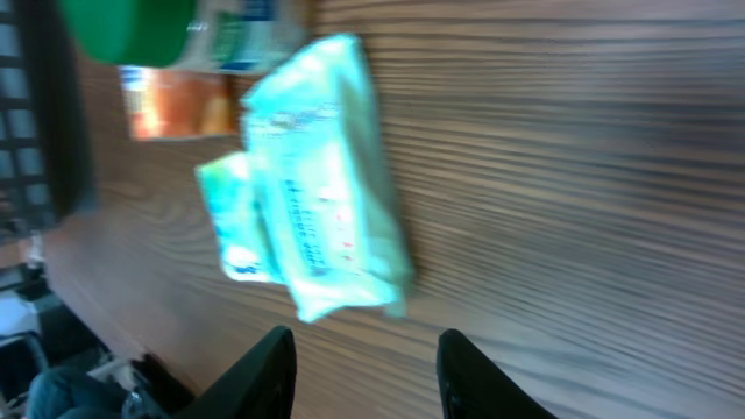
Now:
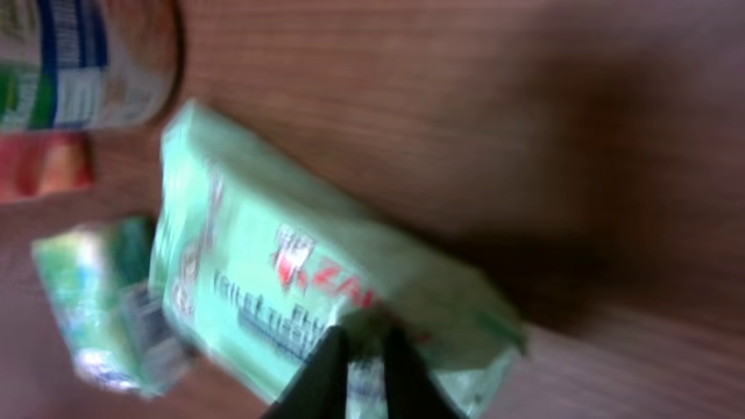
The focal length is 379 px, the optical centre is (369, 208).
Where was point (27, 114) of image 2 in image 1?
[225, 53]
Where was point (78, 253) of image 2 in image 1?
[232, 171]
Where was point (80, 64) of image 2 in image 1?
[262, 18]
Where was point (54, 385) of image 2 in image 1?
[181, 310]
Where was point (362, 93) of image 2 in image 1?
[456, 28]
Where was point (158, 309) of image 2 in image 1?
hidden
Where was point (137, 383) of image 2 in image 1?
[269, 273]
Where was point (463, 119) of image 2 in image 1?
[533, 36]
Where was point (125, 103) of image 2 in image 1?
[280, 50]
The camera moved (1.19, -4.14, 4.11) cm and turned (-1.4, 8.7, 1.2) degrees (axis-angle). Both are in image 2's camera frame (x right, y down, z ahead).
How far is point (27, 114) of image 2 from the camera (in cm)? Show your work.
In image 1: (225, 53)
Lens distortion: small
Corrected for the turn = (225, 53) rotated by (1.4, -8.7, -1.2) degrees = (149, 34)
Parallax in x = 149 - 27 = 122 px
Pixels from centre = 149 - 369 = -220 px
Depth = (focal length × move right - pixels from centre × move ahead) / parallax = (379 × 1.19 - (-220) × 4.11) / 122 = (451.01 - (-904.2)) / 122 = 1355.21 / 122 = 11.1 cm
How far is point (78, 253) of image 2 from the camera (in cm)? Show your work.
In image 1: (232, 171)
Lens distortion: small
Corrected for the turn = (232, 171) rotated by (1.4, -8.7, -1.2) degrees = (161, 162)
Parallax in y = 162 - 253 = -91 px
Pixels from centre = 162 - 208 = -46 px
Depth = (focal length × move down - pixels from centre × move ahead) / parallax = (379 × (-4.14) - (-46) × 4.11) / (-91) = (-1569.06 - (-189.06)) / (-91) = -1380 / (-91) = 15.2 cm
